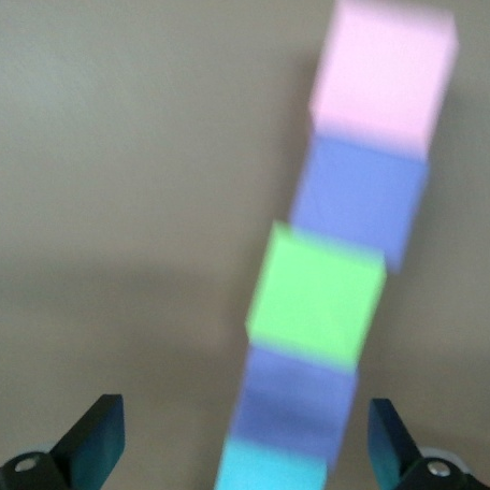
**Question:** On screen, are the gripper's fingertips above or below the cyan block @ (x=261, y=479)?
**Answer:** above

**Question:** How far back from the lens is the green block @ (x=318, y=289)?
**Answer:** 21.8 cm

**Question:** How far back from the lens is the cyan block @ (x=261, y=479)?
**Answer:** 23.3 cm

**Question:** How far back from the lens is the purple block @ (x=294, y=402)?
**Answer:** 22.6 cm

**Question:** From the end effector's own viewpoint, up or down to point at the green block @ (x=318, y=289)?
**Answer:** up

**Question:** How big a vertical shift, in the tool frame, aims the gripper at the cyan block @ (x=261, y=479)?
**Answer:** down 6.6 cm

